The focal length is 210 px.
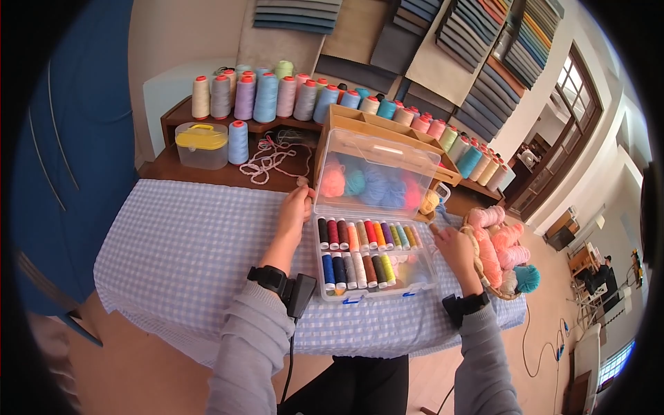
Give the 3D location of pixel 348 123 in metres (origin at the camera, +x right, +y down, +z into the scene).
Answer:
(0.034, -0.194, 0.425)

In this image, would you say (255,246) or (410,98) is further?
(410,98)

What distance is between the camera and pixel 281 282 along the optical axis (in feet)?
0.96

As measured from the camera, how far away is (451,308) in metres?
0.36

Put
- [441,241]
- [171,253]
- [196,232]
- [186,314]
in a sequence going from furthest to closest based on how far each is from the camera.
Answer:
[441,241]
[196,232]
[171,253]
[186,314]

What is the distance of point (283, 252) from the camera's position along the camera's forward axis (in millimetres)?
318

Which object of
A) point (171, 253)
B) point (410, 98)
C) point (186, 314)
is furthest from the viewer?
point (410, 98)

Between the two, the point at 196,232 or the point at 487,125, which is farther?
the point at 487,125

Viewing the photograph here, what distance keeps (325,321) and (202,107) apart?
1.765 feet

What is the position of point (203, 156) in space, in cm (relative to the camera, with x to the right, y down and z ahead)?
(-31.4, -14.0, 43.0)

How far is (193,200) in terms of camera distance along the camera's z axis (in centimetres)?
38.0

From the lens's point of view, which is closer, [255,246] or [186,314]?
[186,314]

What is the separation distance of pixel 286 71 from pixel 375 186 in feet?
1.21

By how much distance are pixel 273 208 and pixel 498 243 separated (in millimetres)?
566

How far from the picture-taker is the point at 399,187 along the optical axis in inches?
18.94

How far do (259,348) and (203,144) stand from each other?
1.386 ft

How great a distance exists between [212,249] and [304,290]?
0.18 meters

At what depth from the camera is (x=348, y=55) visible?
17.78 inches

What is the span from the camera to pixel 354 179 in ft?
1.50

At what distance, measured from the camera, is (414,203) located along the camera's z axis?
1.553 ft

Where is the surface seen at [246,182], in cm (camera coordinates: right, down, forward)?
(-19.4, -7.3, 44.8)

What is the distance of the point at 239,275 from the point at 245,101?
38.6cm

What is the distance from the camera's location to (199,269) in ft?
0.99
